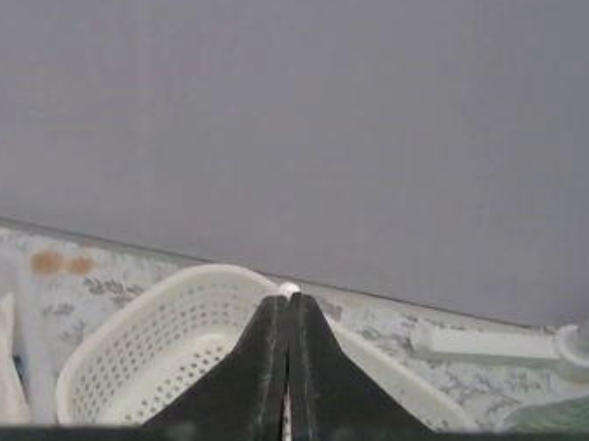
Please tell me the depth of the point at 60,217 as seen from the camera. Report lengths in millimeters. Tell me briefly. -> The distance between the lens and the point at 60,217 is 844mm.
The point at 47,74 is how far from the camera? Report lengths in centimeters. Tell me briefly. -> Relative to the camera, the point at 47,74 sits at a depth of 70.7cm.
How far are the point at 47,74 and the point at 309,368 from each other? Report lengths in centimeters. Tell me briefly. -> The distance separating the point at 47,74 and the point at 309,368 is roughly 68.4cm.
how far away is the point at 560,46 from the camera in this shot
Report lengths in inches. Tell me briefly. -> Relative to the camera, the point at 560,46 sits at a depth of 23.1in.
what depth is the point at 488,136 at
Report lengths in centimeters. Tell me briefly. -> The point at 488,136 is at a depth of 65.8cm.
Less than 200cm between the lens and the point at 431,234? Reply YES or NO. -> YES.
